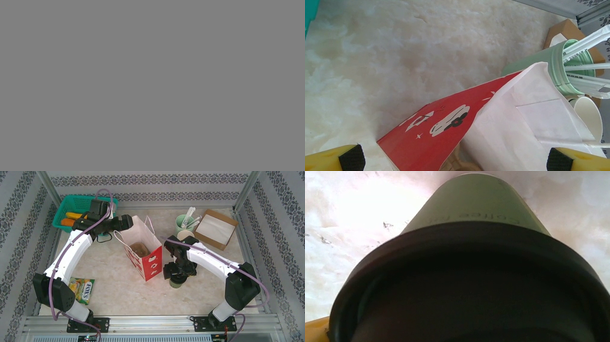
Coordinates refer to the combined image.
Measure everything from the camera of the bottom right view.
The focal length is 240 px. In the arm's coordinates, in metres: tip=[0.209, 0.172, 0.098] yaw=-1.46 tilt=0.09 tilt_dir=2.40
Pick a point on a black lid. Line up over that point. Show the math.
Black lid: pixel (474, 263)
Going straight down, the gripper lands at: (482, 223)
Offset right in the picture ≈ 0.001 m
Offset up in the picture ≈ 0.041 m (measured parallel to the ground, though from here the point appears below the landing spot)
Picture right, in the arm's axes = (cos(yaw), sin(yaw)) = (cos(-1.46), sin(-1.46)) = (0.111, -0.994)
Picture up, in the arm's axes = (-sin(yaw), cos(yaw)) = (0.994, 0.111)
Move = offset right * picture right + offset up * picture up = 0.001 * (0.111, -0.994) + 0.041 * (0.994, 0.111) = (0.041, 0.004) m
New position = tip + move = (0.209, 0.172) + (0.041, 0.004) = (0.250, 0.176) m
Distance to move = sqrt(0.041^2 + 0.004^2) = 0.041 m
Lined up to begin with (within 0.02 m)? 0.041 >= 0.02, so no
